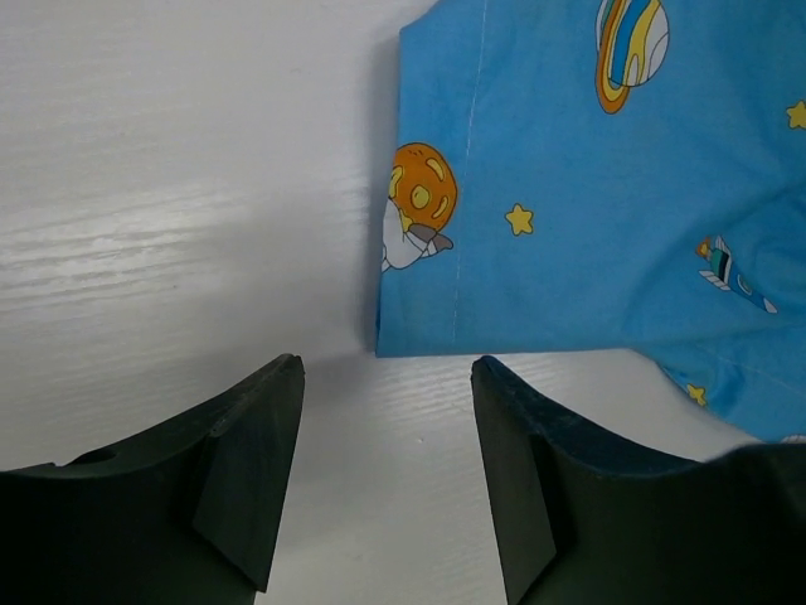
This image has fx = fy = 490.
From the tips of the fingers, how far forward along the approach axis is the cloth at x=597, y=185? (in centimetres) 8.7 centimetres
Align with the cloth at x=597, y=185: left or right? right
